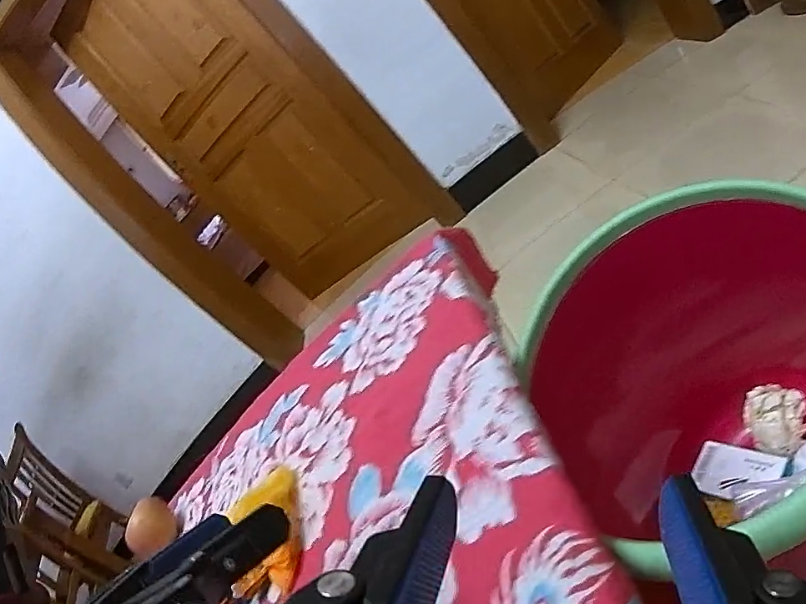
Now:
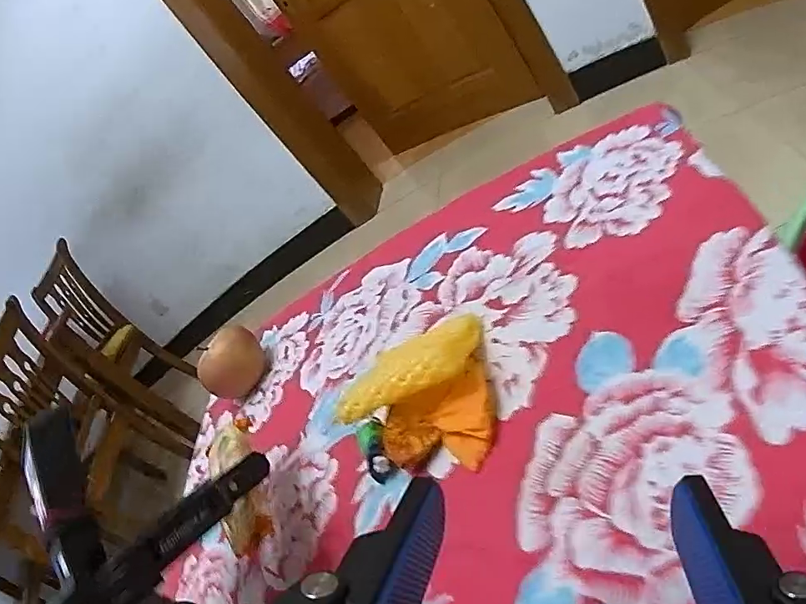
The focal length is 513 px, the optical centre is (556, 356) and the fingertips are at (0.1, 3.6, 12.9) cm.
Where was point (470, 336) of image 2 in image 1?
[281, 485]
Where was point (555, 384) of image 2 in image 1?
[336, 515]
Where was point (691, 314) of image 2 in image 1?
[421, 436]
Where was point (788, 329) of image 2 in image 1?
[486, 434]
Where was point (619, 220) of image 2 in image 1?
[387, 360]
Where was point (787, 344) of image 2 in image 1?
[484, 448]
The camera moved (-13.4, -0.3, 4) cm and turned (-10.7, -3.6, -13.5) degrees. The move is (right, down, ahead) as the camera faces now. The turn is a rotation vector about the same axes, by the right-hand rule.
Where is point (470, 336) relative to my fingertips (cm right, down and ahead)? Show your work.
In image 1: (281, 485)
Lens distortion: too large to triangulate
Depth by eye ≈ 30.1 cm
Right of the camera = (x - centre x) * depth / focal length = (470 - 556) * 30.1 / 513 = -5.0 cm
Down from the camera = (y - centre y) * depth / focal length = (336 - 356) * 30.1 / 513 = -1.2 cm
Offset = (right, down, depth) - fingertips = (-5.0, -1.2, 30.1) - (0.1, 3.6, 12.9) = (-5.1, -4.8, 17.2) cm
Would closing now pinch that exact spot? no
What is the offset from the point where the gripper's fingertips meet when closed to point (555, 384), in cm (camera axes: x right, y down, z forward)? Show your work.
In image 1: (336, 515)
Lens distortion: too large to triangulate
Depth by eye ≈ 27.5 cm
Right of the camera = (x - centre x) * depth / focal length = (555 - 556) * 27.5 / 513 = -0.1 cm
Down from the camera = (y - centre y) * depth / focal length = (384 - 356) * 27.5 / 513 = 1.5 cm
Offset = (right, down, depth) - fingertips = (-0.1, 1.5, 27.5) - (0.1, 3.6, 12.9) = (-0.2, -2.1, 14.6) cm
Would closing now pinch that exact spot? no
